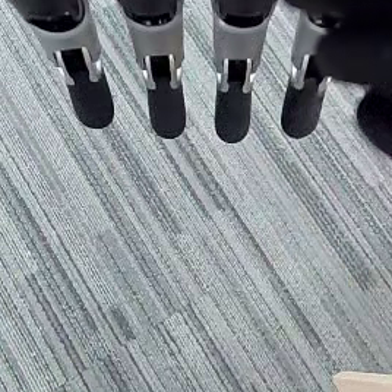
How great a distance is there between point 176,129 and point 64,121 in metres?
0.467

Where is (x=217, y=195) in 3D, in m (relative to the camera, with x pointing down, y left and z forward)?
(-0.001, -0.033, 0.649)

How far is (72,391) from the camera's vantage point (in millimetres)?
536

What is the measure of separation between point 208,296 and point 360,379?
21.6 cm

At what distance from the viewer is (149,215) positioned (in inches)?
24.50

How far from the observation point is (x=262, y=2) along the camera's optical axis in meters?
0.115

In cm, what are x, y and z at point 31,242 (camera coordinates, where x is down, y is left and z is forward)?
(6.0, 21.2, 58.5)

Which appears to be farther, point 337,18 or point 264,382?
point 264,382

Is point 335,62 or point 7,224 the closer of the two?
point 335,62

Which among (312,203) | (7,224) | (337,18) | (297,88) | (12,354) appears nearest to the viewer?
(337,18)

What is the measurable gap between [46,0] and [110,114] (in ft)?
0.283

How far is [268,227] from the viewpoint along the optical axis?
64.5cm

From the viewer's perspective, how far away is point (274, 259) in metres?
0.631

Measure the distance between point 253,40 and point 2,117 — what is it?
57.2cm

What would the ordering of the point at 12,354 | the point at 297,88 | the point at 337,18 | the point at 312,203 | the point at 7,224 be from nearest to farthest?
the point at 337,18
the point at 297,88
the point at 12,354
the point at 7,224
the point at 312,203

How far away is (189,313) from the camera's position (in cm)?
58.8

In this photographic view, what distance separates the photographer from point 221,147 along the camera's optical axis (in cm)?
67.5

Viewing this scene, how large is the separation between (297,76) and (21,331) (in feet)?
1.684

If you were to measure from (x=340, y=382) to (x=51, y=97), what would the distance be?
0.546m

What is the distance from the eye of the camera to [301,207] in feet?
2.183

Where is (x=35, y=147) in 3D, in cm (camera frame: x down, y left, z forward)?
(-6.7, 21.9, 62.7)

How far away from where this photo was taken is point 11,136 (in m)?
0.626

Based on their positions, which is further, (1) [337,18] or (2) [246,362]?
(2) [246,362]
